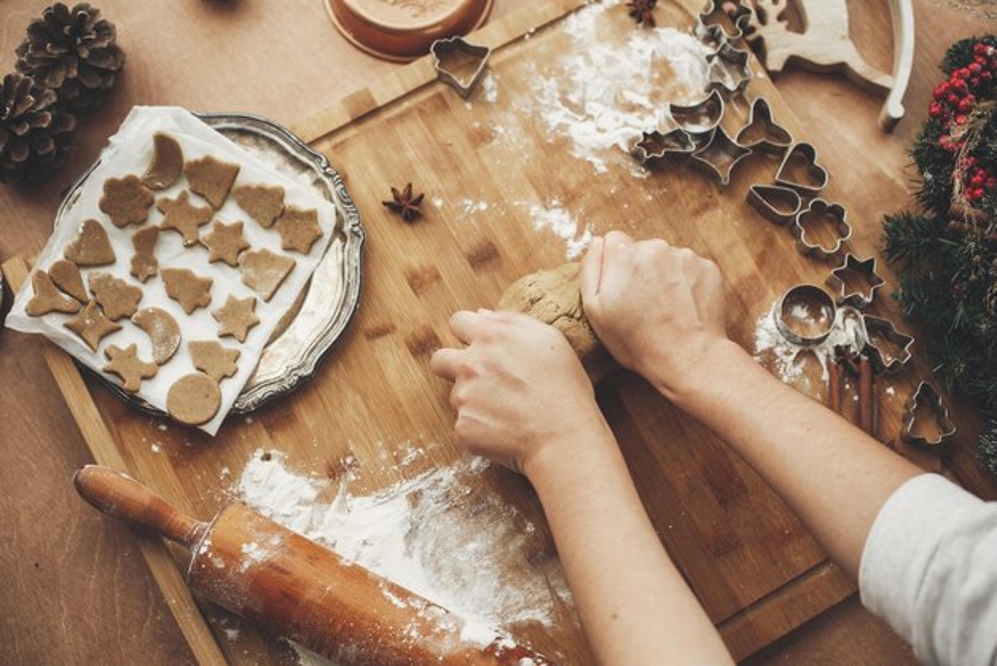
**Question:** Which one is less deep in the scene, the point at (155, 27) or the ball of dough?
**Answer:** the ball of dough

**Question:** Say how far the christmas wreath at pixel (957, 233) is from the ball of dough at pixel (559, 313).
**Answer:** 29.9 cm

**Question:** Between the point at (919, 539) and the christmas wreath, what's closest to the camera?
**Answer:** the point at (919, 539)

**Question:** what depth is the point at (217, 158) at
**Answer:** 88.3 cm

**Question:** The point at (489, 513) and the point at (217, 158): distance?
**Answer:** 33.4 cm

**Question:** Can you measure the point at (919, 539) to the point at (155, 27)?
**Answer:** 69.8 cm

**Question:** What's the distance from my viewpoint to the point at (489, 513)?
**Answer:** 86.1 cm

